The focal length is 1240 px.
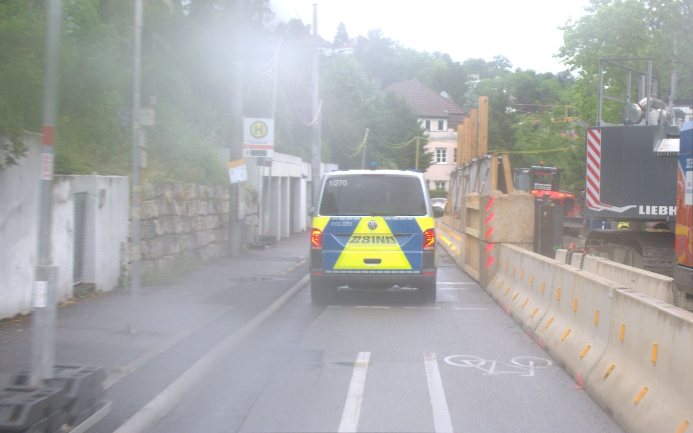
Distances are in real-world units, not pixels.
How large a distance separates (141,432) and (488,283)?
1467 centimetres

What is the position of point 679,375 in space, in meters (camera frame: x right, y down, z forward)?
(2.05, 1.00, 7.58)

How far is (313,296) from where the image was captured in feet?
62.1

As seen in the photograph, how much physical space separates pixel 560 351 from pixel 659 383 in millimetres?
3864

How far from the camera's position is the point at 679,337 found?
303 inches

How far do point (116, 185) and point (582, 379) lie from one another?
8831 mm

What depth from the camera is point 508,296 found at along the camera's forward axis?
1800 centimetres

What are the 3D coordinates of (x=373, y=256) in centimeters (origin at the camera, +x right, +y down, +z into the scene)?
(40, 60, 1695)

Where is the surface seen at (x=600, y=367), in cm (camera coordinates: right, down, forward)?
(207, 125, 1003)

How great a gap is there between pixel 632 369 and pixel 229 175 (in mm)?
22772

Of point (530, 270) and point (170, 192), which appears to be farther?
point (170, 192)

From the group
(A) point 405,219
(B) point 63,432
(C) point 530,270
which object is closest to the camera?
(B) point 63,432

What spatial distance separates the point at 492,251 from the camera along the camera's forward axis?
2128cm

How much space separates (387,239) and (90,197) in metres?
4.87

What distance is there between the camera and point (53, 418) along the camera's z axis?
22.1ft

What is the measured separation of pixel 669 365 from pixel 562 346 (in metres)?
3.89

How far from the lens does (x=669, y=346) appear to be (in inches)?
315

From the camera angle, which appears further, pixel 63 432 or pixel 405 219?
pixel 405 219

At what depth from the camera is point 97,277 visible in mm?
16812

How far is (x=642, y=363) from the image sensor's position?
8.73 metres

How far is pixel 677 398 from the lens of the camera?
7.54m

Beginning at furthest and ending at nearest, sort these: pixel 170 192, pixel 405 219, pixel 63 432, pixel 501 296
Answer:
pixel 170 192 → pixel 501 296 → pixel 405 219 → pixel 63 432
